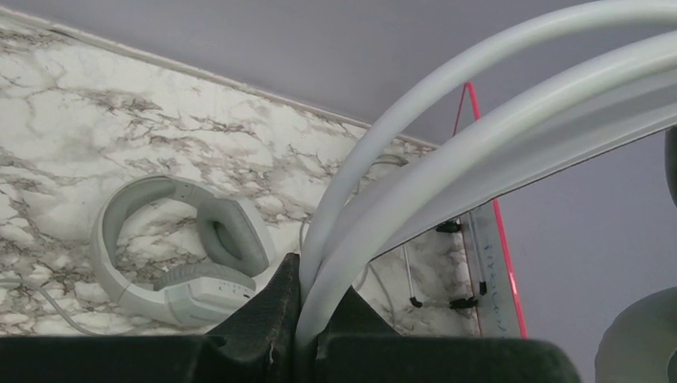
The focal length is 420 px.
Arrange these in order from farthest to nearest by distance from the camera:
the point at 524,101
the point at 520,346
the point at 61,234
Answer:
the point at 61,234 > the point at 524,101 > the point at 520,346

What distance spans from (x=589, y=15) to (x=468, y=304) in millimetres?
761

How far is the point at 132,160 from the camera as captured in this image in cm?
55.1

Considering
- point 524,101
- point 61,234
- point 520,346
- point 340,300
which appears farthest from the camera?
point 61,234

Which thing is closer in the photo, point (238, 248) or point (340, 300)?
point (340, 300)

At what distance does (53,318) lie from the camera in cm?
43.9

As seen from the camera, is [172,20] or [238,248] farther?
[172,20]

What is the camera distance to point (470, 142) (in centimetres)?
7.4

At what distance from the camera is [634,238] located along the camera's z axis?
2.264 feet

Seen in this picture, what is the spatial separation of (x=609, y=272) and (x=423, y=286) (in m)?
0.320

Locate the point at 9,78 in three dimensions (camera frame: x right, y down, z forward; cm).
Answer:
(-40.3, -13.9, 50.5)

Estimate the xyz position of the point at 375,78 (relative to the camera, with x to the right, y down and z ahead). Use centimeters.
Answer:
(6.4, -19.5, 72.3)

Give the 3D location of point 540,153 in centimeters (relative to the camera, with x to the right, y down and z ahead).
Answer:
(4.1, -0.8, 8.5)

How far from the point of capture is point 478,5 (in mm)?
587

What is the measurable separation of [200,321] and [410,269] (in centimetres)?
41.0

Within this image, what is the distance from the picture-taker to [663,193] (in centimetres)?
66.9

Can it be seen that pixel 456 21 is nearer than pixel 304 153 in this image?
Yes

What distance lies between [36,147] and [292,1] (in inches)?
14.53

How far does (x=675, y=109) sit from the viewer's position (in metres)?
0.079

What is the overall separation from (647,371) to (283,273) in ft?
0.483

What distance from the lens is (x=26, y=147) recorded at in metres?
0.487

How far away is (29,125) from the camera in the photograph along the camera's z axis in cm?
49.8
